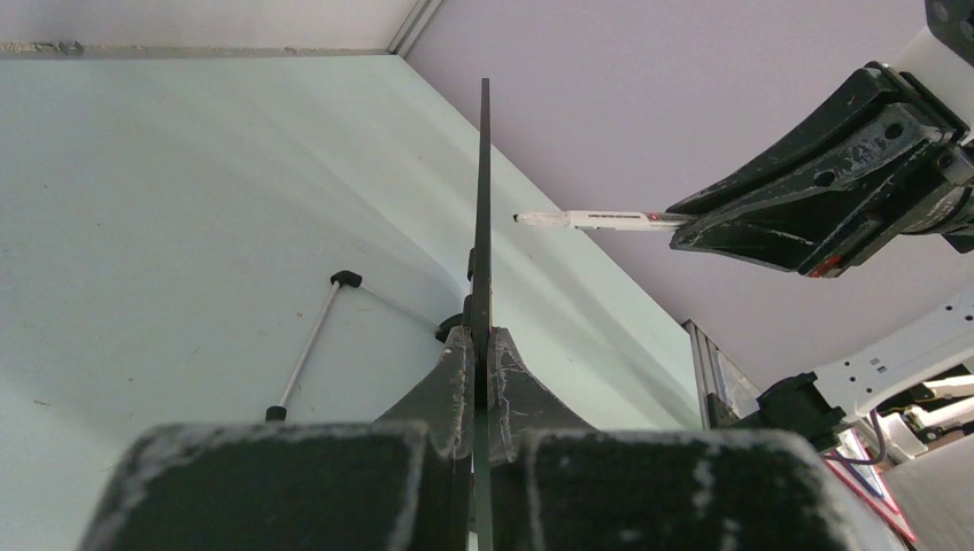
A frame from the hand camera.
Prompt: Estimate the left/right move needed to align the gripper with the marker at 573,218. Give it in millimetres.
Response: right: 49 millimetres

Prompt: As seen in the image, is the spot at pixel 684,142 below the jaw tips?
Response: no

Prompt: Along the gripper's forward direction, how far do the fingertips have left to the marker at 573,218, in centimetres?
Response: 12.3 centimetres

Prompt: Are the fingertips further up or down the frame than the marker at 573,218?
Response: down

